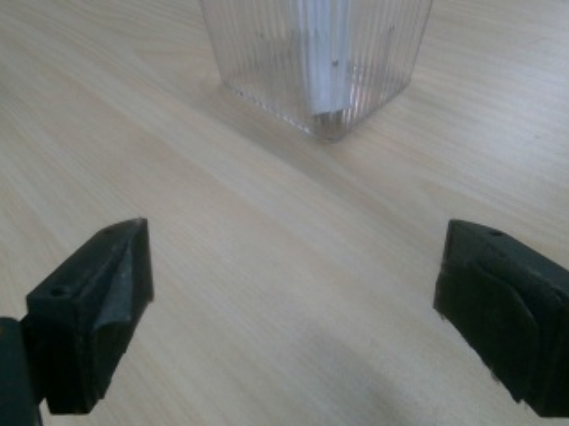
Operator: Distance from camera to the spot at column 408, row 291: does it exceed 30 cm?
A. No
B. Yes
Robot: A.
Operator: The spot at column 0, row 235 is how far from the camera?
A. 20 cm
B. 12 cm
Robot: A.
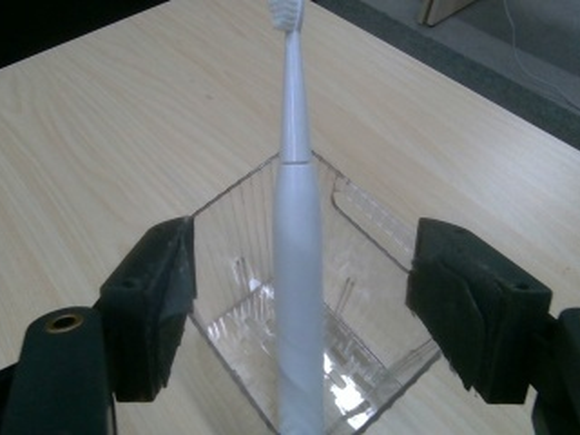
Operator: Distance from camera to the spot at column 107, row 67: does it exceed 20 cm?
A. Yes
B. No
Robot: A.
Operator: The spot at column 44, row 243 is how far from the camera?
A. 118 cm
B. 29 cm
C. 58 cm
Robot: B.
